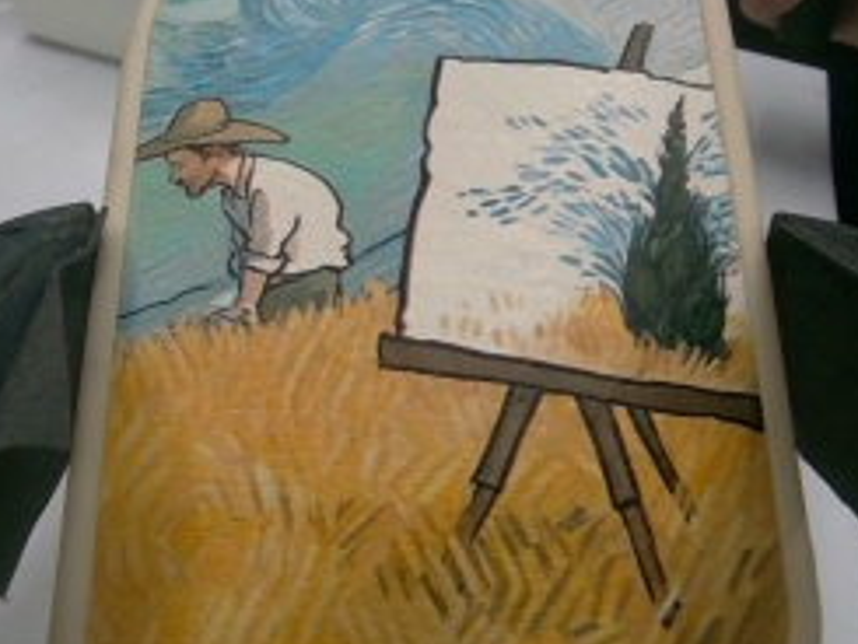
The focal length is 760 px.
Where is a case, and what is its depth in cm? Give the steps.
Pixel: (439, 404)
Edges: (96, 297), (768, 297)
Apparent span = 768 - 96 = 672 px
True span: about 7.7 cm
Depth = focal length * true span / apparent span = 760 * 7.7 / 672 = 8.7 cm
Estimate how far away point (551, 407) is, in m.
0.081
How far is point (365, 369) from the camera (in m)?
0.082
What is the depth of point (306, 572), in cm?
7.4
